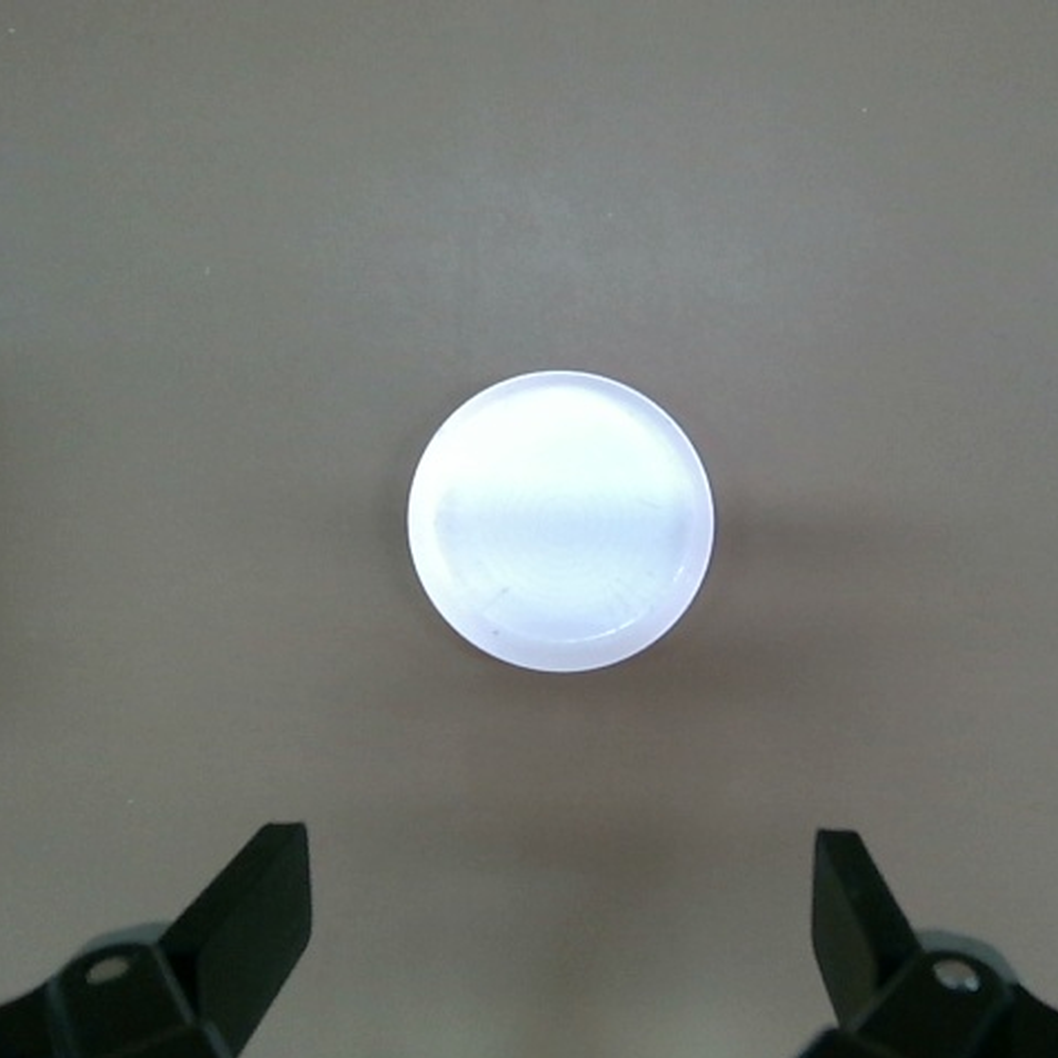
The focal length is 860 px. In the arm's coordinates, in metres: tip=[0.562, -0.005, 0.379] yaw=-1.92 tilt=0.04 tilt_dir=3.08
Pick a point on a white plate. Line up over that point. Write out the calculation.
White plate: pixel (561, 518)
Where the gripper would land: (594, 538)
Gap right in the image ≈ -0.019 m
Gap up in the image ≈ 0.012 m
Image right, in the arm's axes = (cos(yaw), sin(yaw)) = (cos(-1.92), sin(-1.92)) = (-0.342, -0.940)
Image up, in the arm's axes = (-sin(yaw), cos(yaw)) = (0.940, -0.342)
Move = gap right · image right + gap up · image up = -0.019 · (-0.342, -0.940) + 0.012 · (0.940, -0.342) = (0.018, 0.014) m
Target = tip + move = (0.562, -0.005) + (0.018, 0.014) = (0.580, 0.009) m
Length of the move = √(0.018² + 0.014²) = 0.023 m
Lined up before the move (within 0.02 m)? 0.023 ≥ 0.02, so no
